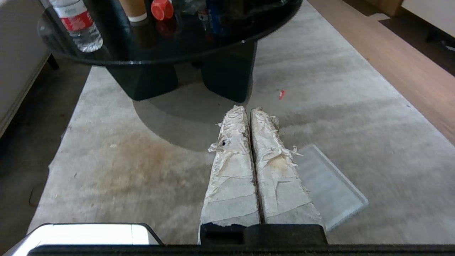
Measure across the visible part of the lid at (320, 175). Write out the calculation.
Real size ≈ 27.8 cm
Endpoints: (301, 148), (349, 217)
Apparent size = sqrt((349 - 301)^2 + (217 - 148)^2) = 84 px
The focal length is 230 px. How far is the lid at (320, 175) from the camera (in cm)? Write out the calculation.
Distance = focal length * real size / apparent size = 230 * 27.8 / 84 = 76.1 cm
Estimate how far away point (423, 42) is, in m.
1.284
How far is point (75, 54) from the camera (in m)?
0.597
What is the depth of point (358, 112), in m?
0.973
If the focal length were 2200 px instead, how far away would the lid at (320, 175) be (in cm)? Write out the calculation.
Distance = focal length * real size / apparent size = 2200 * 27.8 / 84 = 728.1 cm
